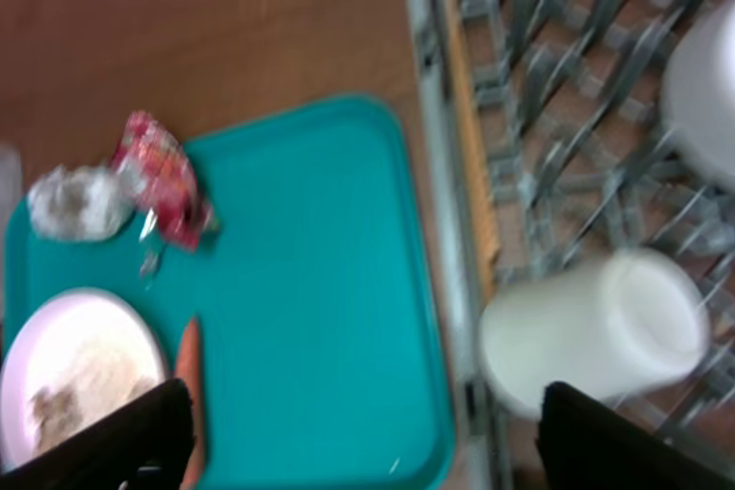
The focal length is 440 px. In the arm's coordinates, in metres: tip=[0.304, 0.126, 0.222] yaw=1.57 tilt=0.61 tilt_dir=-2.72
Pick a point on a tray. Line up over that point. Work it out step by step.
Tray: pixel (306, 293)
Where the gripper would land: (454, 332)
Offset right in the picture ≈ -0.116 m
Offset up in the picture ≈ 0.027 m
Picture right, in the arm's axes = (cos(yaw), sin(yaw)) = (cos(1.57), sin(1.57)) = (0.001, 1.000)
Picture up, in the arm's axes = (-sin(yaw), cos(yaw)) = (-1.000, 0.001)
Move = offset right × picture right + offset up × picture up = -0.116 × (0.001, 1.000) + 0.027 × (-1.000, 0.001) = (-0.027, -0.116) m
Target = tip + move = (0.304, 0.126) + (-0.027, -0.116) = (0.277, 0.010) m
Distance to move = √((-0.027)² + (-0.116)²) = 0.119 m
Lined up already (within 0.02 m)? 0.119 ≥ 0.02, so no
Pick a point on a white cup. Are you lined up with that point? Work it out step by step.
White cup: pixel (600, 327)
Where the gripper would land: (454, 332)
Offset right in the picture ≈ 0.070 m
Offset up in the picture ≈ 0.012 m
Picture right, in the arm's axes = (cos(yaw), sin(yaw)) = (cos(1.57), sin(1.57)) = (0.001, 1.000)
Picture up, in the arm's axes = (-sin(yaw), cos(yaw)) = (-1.000, 0.001)
Move = offset right × picture right + offset up × picture up = 0.070 × (0.001, 1.000) + 0.012 × (-1.000, 0.001) = (-0.012, 0.070) m
Target = tip + move = (0.304, 0.126) + (-0.012, 0.070) = (0.292, 0.196) m
Distance to move = √((-0.012)² + 0.070²) = 0.071 m
Lined up (within 0.02 m)? 0.071 ≥ 0.02, so no
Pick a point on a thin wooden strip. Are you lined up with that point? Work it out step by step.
Thin wooden strip: pixel (485, 229)
Where the gripper would land: (454, 332)
Offset right in the picture ≈ 0.023 m
Offset up in the picture ≈ 0.069 m
Picture right, in the arm's axes = (cos(yaw), sin(yaw)) = (cos(1.57), sin(1.57)) = (0.001, 1.000)
Picture up, in the arm's axes = (-sin(yaw), cos(yaw)) = (-1.000, 0.001)
Move = offset right × picture right + offset up × picture up = 0.023 × (0.001, 1.000) + 0.069 × (-1.000, 0.001) = (-0.069, 0.023) m
Target = tip + move = (0.304, 0.126) + (-0.069, 0.023) = (0.235, 0.149) m
Distance to move = √((-0.069)² + 0.023²) = 0.073 m
Lined up (within 0.02 m)? 0.073 ≥ 0.02, so no
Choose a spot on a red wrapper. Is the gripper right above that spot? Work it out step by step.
Red wrapper: pixel (153, 168)
Where the gripper would land: (454, 332)
Offset right in the picture ≈ -0.252 m
Offset up in the picture ≈ 0.133 m
Picture right, in the arm's axes = (cos(yaw), sin(yaw)) = (cos(1.57), sin(1.57)) = (0.001, 1.000)
Picture up, in the arm's axes = (-sin(yaw), cos(yaw)) = (-1.000, 0.001)
Move = offset right × picture right + offset up × picture up = -0.252 × (0.001, 1.000) + 0.133 × (-1.000, 0.001) = (-0.133, -0.252) m
Target = tip + move = (0.304, 0.126) + (-0.133, -0.252) = (0.171, -0.126) m
Distance to move = √((-0.133)² + (-0.252)²) = 0.285 m
Lined up (within 0.02 m)? 0.285 ≥ 0.02, so no
